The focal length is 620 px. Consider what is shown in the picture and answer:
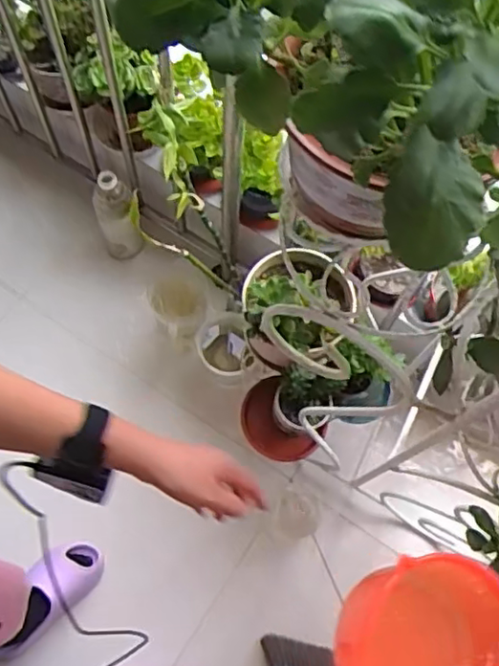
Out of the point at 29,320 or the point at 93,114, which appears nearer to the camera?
the point at 93,114

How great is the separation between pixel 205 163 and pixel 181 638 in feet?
3.233

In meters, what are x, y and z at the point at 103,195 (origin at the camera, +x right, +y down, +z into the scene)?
(-0.321, -0.302, 1.352)

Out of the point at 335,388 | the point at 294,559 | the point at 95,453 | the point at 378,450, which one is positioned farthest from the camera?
the point at 378,450

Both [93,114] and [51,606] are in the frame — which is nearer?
[51,606]

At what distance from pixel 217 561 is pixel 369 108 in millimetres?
1214

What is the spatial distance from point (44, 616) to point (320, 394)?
27.27 inches

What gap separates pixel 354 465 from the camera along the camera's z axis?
1.501 metres

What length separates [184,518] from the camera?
140.1 centimetres

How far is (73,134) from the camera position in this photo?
148.6 centimetres

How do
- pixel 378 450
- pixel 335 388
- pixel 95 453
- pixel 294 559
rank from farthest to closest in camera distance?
pixel 378 450, pixel 294 559, pixel 335 388, pixel 95 453

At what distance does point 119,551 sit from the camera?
1.371 m

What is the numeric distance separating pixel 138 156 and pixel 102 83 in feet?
0.755

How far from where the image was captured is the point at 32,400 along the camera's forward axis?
1.627 feet

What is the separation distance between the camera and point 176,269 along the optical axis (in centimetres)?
151.8

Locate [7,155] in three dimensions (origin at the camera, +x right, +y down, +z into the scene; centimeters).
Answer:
(-68.0, -49.8, 172.2)

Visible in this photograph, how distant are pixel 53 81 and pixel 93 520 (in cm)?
98.6

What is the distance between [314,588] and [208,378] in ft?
1.731

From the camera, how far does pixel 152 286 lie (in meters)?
1.582

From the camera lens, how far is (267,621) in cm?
128.7

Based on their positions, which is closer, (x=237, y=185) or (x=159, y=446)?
(x=159, y=446)

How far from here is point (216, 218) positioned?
4.779 ft

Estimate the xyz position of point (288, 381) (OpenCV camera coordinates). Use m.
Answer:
(0.071, 0.089, 1.136)
